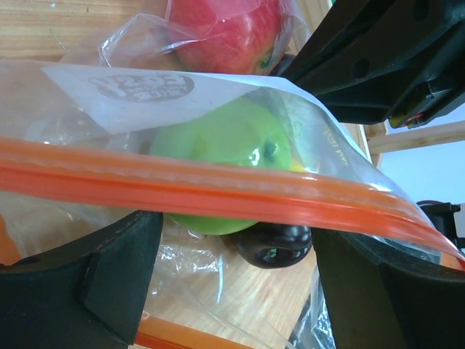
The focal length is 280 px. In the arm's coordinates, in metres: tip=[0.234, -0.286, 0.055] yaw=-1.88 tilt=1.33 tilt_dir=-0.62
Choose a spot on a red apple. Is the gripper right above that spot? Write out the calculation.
Red apple: pixel (224, 33)
Going straight down, the gripper lands at: (174, 219)
Gap right in the picture ≈ -0.019 m, ignoring height (the point only appears right of the landing spot because of the viewpoint)
Gap up in the picture ≈ 0.102 m
Picture right, in the arm's axes = (cos(yaw), sin(yaw)) = (cos(-1.88), sin(-1.88)) = (-0.304, -0.953)
Picture up, in the arm's axes = (-sin(yaw), cos(yaw)) = (0.953, -0.304)
Move = gap right · picture right + gap up · picture up = -0.019 · (-0.304, -0.953) + 0.102 · (0.953, -0.304) = (0.103, -0.013) m
Target = tip + move = (0.234, -0.286) + (0.103, -0.013) = (0.337, -0.299) m
Length of the move = √(0.103² + (-0.013)²) = 0.104 m
Lined up (within 0.02 m)? 0.104 ≥ 0.02, so no
